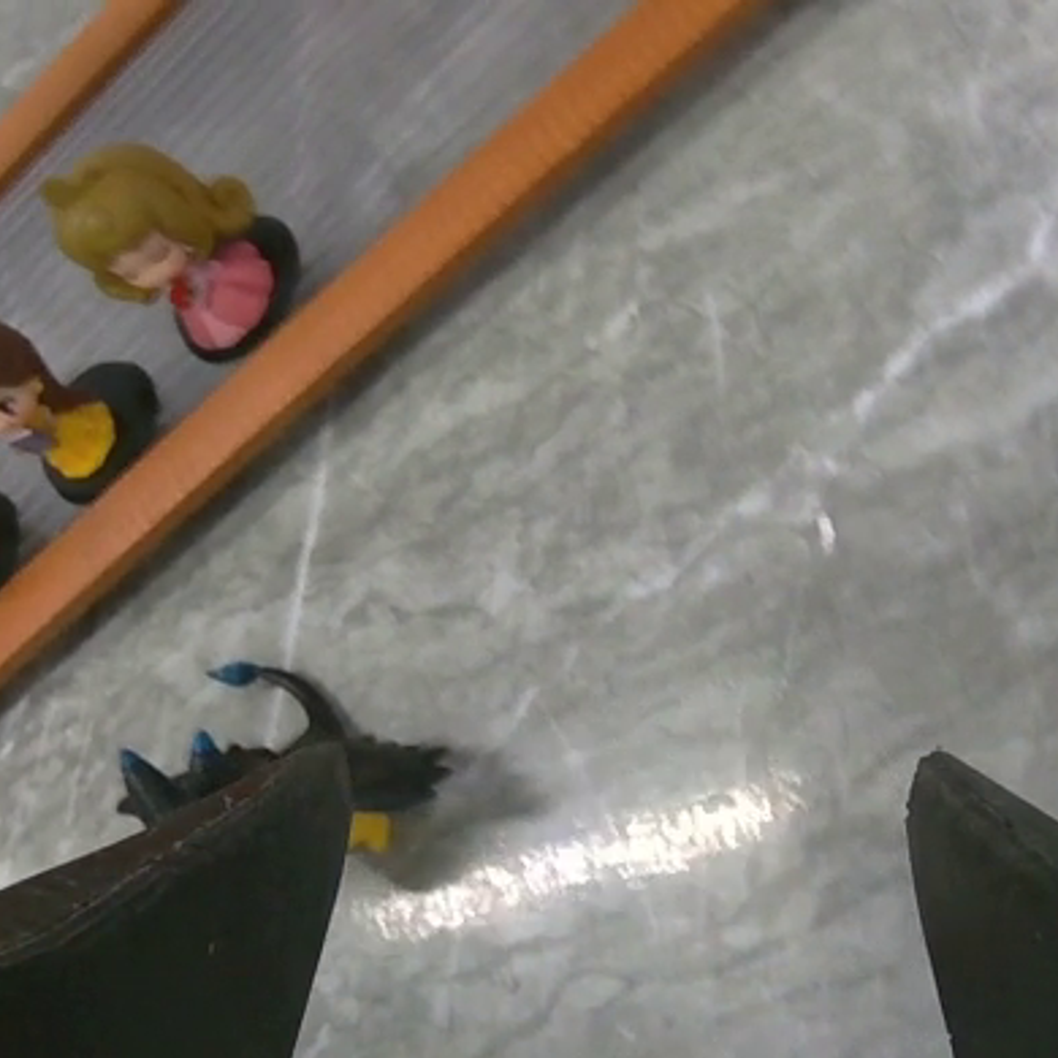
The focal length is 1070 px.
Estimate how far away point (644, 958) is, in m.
0.250
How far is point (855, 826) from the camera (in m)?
0.237
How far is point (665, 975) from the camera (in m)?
0.247
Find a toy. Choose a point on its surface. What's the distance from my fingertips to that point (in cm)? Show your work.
Where the fingertips would meet: at (620, 778), depth ≈ 14.9 cm
Toy: at (153, 229), depth ≈ 27.1 cm
Forward = object depth - fingertip depth = 27.1 - 14.9 = 12.2 cm
Right of the fingertips ≈ -12.4 cm
Down from the fingertips ≈ -12.5 cm
Total distance = sqrt(forward^2 + right^2 + down^2) = sqrt(12.2^2 + (-12.4)^2 + (-12.5)^2) = 21.4 cm
